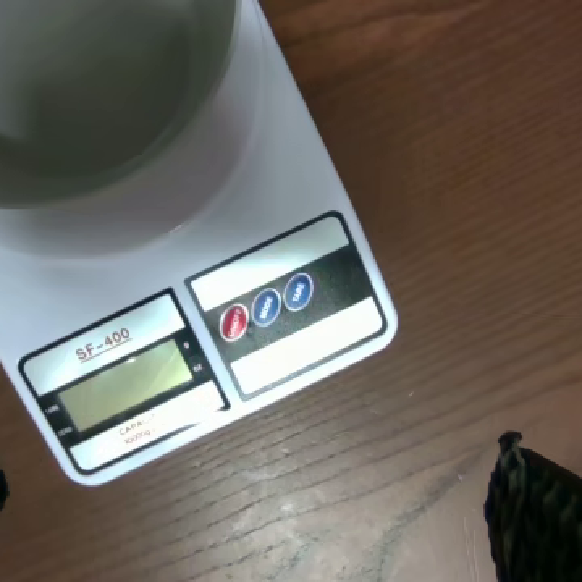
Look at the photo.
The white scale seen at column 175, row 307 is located 119 millimeters from the end effector's fingertips.
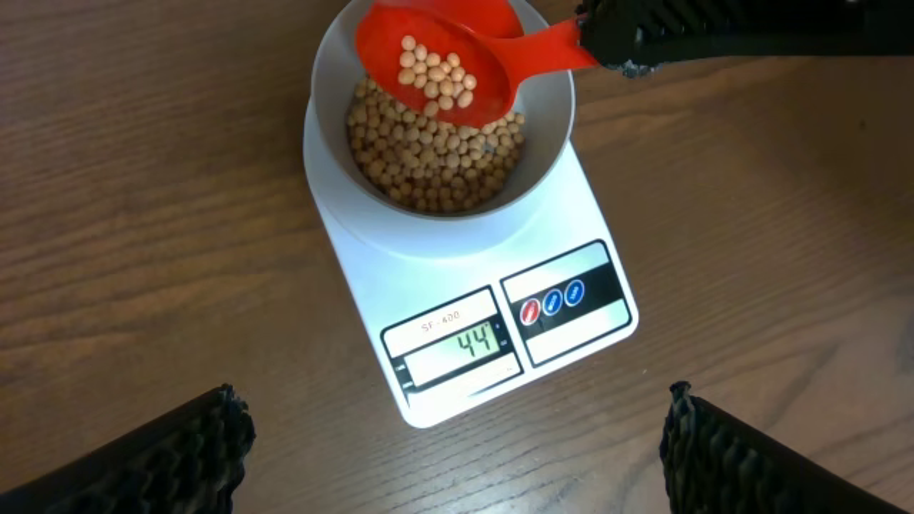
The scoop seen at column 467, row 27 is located 149 millimeters from the end effector's fingertips.
